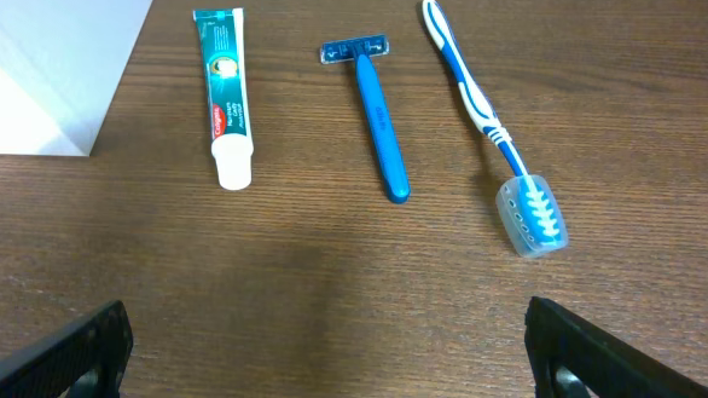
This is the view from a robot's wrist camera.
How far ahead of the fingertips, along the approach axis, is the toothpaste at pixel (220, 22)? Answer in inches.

Roughly 8.3 inches.

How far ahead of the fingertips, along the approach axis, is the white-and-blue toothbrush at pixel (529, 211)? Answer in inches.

Roughly 3.2 inches.

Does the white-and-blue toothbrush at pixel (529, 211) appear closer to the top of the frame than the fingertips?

Yes.

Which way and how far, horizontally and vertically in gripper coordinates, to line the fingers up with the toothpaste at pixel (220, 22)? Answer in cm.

Left 6.7 centimeters, up 5.8 centimeters.

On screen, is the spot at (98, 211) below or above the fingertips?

Above.

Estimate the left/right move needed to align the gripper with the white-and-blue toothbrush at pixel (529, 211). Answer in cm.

Right 9.4 centimeters.

